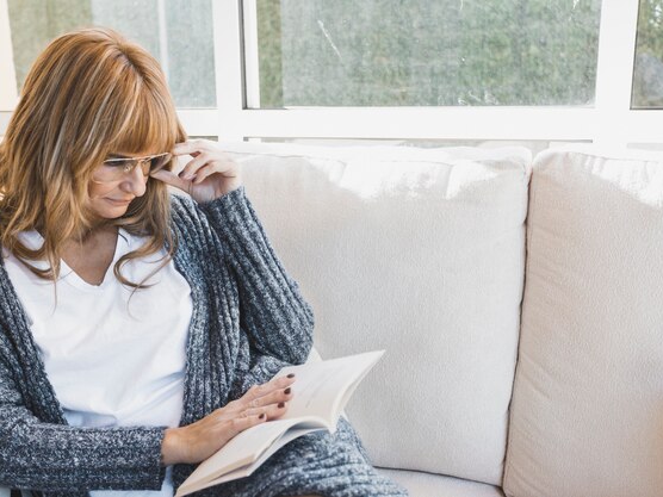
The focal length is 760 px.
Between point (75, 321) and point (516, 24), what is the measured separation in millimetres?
1300

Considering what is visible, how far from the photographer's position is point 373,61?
6.71 ft

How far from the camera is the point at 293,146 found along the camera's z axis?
5.30ft

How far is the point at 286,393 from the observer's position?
1136mm

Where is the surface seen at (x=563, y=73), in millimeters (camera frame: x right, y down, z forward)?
(573, -433, 1898)

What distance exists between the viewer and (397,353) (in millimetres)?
1413

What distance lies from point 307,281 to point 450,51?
0.85 m

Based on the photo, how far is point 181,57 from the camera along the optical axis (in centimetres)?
225

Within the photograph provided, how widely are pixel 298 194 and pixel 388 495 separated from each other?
0.63 m

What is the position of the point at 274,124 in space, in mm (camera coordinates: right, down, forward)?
(-159, -348, 2140)

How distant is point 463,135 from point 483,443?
0.86 m

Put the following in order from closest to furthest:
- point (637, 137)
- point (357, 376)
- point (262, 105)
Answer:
point (357, 376), point (637, 137), point (262, 105)

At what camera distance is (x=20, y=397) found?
3.82 feet

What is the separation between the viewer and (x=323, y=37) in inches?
81.7

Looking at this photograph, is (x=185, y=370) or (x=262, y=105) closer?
(x=185, y=370)

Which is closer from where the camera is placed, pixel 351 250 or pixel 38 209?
pixel 38 209

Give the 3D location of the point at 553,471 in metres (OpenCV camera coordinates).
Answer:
(0.39, 0.39, 1.35)

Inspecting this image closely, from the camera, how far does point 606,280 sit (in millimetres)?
1303

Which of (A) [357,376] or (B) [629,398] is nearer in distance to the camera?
(A) [357,376]

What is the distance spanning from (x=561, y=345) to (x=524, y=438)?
19cm

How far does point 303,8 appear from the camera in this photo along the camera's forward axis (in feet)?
6.82

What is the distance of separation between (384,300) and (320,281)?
128mm

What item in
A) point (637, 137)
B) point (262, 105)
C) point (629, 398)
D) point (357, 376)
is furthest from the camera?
point (262, 105)
